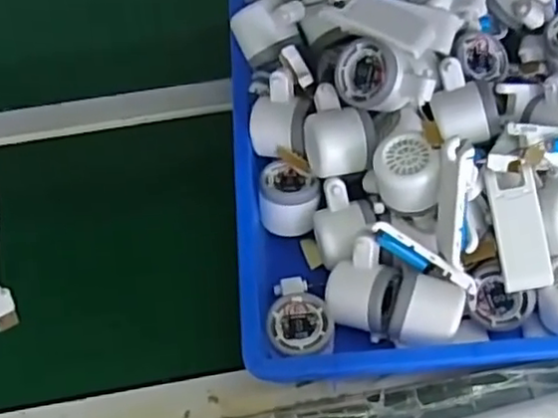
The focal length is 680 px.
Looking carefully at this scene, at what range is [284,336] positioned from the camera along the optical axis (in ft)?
1.83

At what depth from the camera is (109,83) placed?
89.7cm

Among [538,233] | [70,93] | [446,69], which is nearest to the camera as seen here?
[538,233]

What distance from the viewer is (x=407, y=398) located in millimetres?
575

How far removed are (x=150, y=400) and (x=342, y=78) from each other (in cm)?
33.1

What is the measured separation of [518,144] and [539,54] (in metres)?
0.13

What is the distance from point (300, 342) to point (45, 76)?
52.8 cm

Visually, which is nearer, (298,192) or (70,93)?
(298,192)

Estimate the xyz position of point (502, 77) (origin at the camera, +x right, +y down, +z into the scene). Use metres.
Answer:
(0.216, -0.127, 0.653)

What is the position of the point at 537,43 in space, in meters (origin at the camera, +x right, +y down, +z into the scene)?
(0.254, -0.162, 0.663)

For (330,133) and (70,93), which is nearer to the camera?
(330,133)

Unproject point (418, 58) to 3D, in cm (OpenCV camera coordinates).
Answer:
(12.4, -13.4, 60.9)

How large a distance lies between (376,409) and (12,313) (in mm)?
317

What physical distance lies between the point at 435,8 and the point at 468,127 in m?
0.12

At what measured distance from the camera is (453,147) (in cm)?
53.8

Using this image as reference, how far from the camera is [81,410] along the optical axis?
58.9 centimetres

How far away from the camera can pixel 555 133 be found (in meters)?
0.60

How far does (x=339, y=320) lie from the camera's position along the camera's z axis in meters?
0.56

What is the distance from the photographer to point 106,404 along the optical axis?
592 mm

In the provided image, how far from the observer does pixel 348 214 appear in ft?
2.00

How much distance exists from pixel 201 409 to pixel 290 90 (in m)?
0.30

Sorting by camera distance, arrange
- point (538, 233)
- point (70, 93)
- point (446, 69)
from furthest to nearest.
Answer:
1. point (70, 93)
2. point (446, 69)
3. point (538, 233)

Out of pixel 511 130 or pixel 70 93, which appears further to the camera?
pixel 70 93
